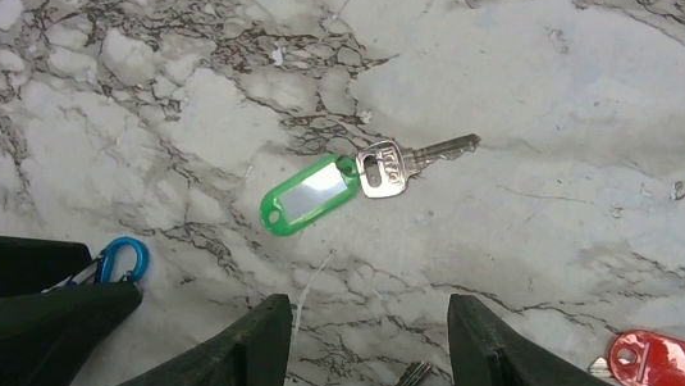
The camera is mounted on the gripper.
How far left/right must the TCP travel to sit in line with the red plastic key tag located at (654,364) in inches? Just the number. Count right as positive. 4.0
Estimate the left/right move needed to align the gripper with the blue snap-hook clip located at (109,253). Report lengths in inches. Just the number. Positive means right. -4.9
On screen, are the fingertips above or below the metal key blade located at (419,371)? Above
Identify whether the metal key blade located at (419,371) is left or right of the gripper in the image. right
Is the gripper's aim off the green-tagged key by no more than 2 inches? Yes
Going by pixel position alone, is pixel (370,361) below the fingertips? Yes
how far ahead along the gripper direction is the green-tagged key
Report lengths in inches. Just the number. 3.1
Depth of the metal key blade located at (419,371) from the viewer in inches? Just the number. 7.8
